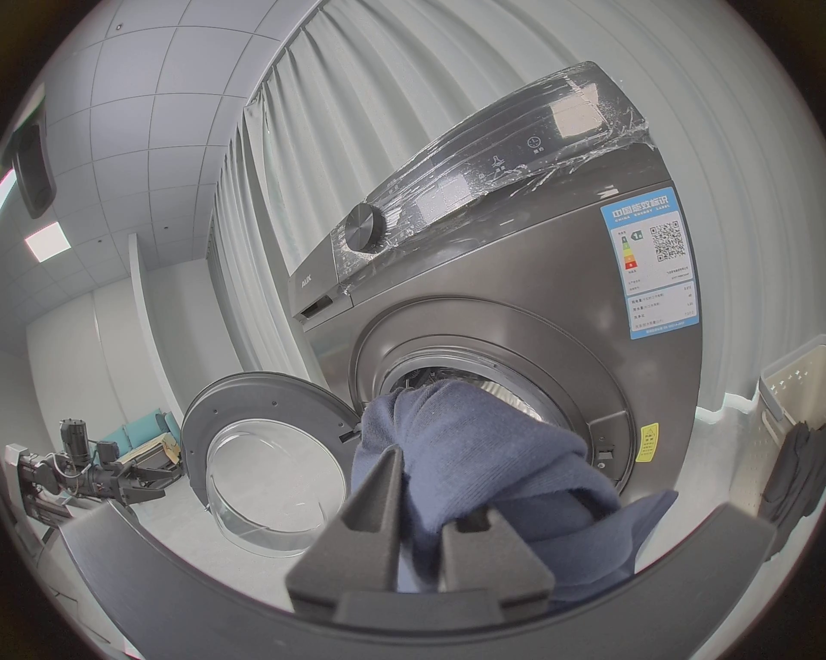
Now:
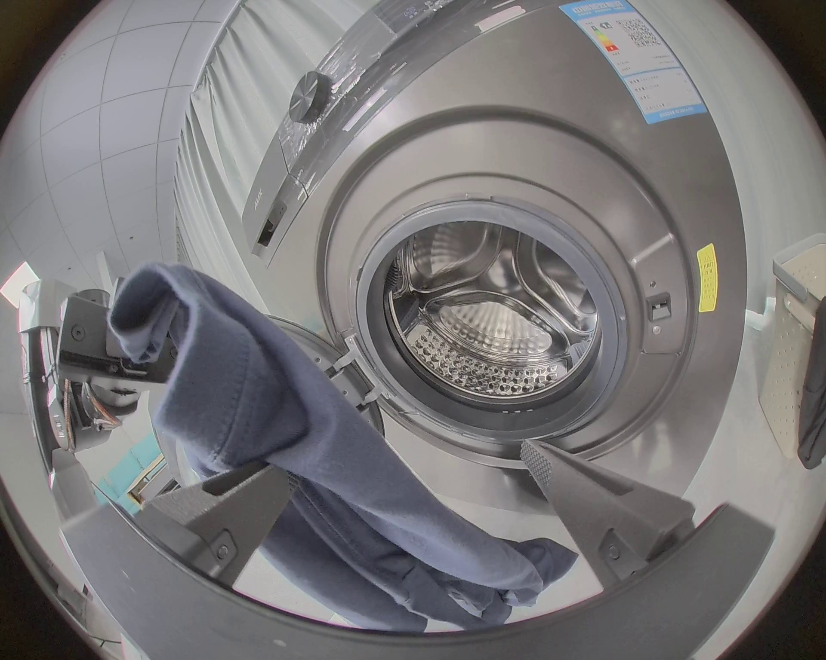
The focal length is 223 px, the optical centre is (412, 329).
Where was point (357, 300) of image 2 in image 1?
[381, 391]
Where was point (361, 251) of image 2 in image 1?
[390, 359]
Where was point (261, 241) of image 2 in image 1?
[304, 313]
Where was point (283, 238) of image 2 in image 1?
[325, 322]
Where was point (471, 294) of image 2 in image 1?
hidden
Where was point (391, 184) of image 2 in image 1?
[422, 325]
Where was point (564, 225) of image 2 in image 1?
[542, 394]
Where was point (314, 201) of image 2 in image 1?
[358, 312]
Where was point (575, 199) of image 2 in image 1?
[555, 377]
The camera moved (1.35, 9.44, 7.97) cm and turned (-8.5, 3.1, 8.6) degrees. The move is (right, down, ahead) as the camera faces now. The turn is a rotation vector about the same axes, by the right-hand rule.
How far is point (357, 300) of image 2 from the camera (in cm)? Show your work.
Same point in image 1: (381, 391)
Lens distortion: small
Corrected for the turn = (381, 391) rotated by (8.5, -3.1, -8.6) degrees = (377, 362)
Shift in y = 362 - 300 = 62 px
Pixels from centre = 362 - 329 = 33 px
Depth = (focal length * move down - pixels from centre * move ahead) / shift = (223 * 9.44 - 33 * 7.97) / 62 = (2105.12 - 263.01) / 62 = 1842.11 / 62 = 29.7 cm
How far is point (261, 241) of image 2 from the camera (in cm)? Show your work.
Same point in image 1: (304, 313)
Lens distortion: too large to triangulate
Depth: about 32.2 cm
